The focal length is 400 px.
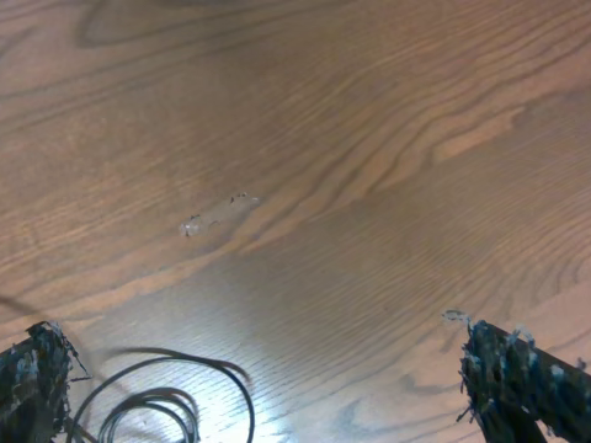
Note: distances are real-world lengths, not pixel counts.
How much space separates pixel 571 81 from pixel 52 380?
0.56m

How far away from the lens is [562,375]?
70 mm

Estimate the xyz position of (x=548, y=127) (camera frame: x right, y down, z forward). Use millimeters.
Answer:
(276, -104, 464)

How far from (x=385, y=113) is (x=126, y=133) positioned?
26.6cm

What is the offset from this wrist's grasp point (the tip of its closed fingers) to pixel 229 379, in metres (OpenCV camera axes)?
(-0.055, 0.119, 0.290)

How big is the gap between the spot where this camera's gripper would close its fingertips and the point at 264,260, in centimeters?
30.3

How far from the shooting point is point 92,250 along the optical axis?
36.5 cm

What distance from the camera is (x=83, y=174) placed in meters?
0.37

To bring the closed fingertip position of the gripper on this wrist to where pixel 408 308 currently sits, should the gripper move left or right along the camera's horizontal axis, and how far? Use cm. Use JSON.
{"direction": "right", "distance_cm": 12.4}

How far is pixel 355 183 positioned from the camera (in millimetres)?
418

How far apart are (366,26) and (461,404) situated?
1.332 ft

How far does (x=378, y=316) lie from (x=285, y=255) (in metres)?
0.12

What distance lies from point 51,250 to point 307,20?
0.35m

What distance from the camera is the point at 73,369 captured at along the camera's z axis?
0.36 meters

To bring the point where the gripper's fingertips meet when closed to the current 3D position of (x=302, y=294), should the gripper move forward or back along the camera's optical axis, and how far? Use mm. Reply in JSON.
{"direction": "forward", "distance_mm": 308}

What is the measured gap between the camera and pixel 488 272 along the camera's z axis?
44.1 cm

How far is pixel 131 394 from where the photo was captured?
1.200ft

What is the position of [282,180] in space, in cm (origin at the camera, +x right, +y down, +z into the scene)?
(-1.4, -4.2, 40.4)

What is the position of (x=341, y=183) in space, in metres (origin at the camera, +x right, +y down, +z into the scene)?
(0.046, -0.039, 0.415)

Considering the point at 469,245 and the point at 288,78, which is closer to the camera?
the point at 288,78

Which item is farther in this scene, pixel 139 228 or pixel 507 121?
pixel 507 121

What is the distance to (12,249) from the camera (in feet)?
1.15

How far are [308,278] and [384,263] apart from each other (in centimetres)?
8.1

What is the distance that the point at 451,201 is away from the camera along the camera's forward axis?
437 millimetres
